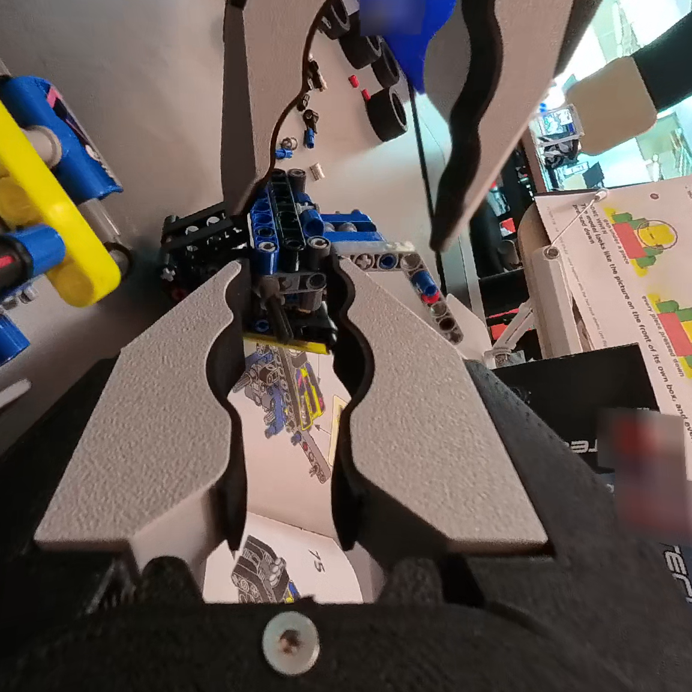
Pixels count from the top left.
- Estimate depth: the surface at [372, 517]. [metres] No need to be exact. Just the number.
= 0.07
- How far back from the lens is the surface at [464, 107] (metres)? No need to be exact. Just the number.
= 0.15
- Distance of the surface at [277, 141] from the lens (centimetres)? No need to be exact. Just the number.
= 27
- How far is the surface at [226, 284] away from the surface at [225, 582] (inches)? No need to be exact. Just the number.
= 4
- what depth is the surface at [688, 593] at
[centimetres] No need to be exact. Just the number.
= 27
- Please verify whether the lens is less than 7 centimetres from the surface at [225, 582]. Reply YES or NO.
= NO
